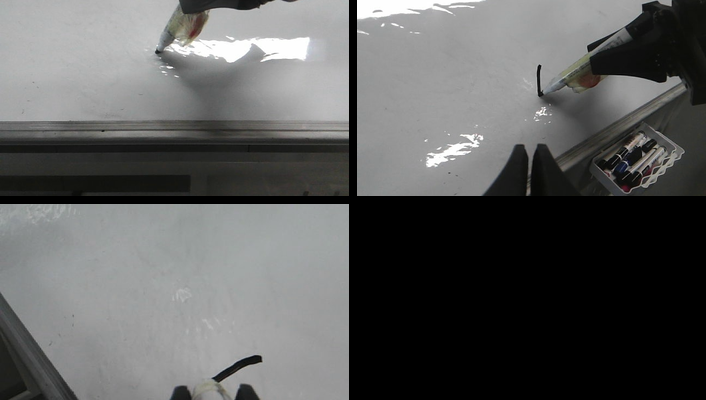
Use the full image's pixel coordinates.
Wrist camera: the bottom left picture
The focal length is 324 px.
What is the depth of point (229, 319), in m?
0.196
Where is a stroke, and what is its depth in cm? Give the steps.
Location: (237, 367)
Opposite edges: (212, 379), (261, 356)
Apparent size = sqrt((261 - 212)^2 + (379 - 356)^2) = 54 px
Physical size ≈ 3.3 cm
Depth = focal length * physical size / apparent size = 324 * 3.3 / 54 = 19.8 cm
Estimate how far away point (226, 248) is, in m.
0.205
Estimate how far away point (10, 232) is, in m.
0.325
